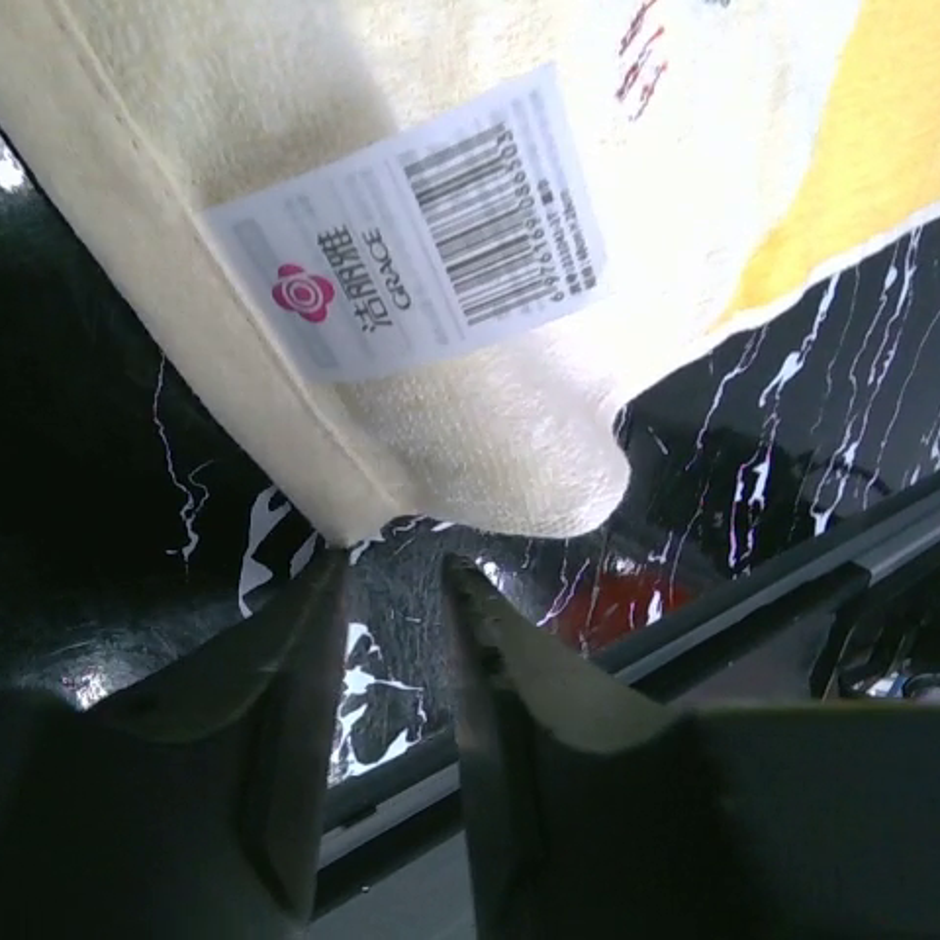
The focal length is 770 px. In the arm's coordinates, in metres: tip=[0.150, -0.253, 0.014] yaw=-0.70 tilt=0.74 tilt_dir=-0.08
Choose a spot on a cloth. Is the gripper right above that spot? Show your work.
Cloth: pixel (762, 141)
Spot straight below the gripper: (362, 555)
Offset right in the picture: about 0.109 m
Offset up in the picture: about 0.077 m
Picture right, in the arm's axes = (cos(yaw), sin(yaw)) = (cos(-0.70), sin(-0.70)) = (0.765, -0.644)
Picture up, in the arm's axes = (-sin(yaw), cos(yaw)) = (0.644, 0.765)
Move = offset right * picture right + offset up * picture up = 0.109 * (0.765, -0.644) + 0.077 * (0.644, 0.765) = (0.133, -0.011) m
New position = tip + move = (0.150, -0.253) + (0.133, -0.011) = (0.283, -0.264) m
Distance to move = sqrt(0.133^2 + (-0.011)^2) = 0.133 m
Lined up (within 0.02 m)? 0.133 >= 0.02, so no
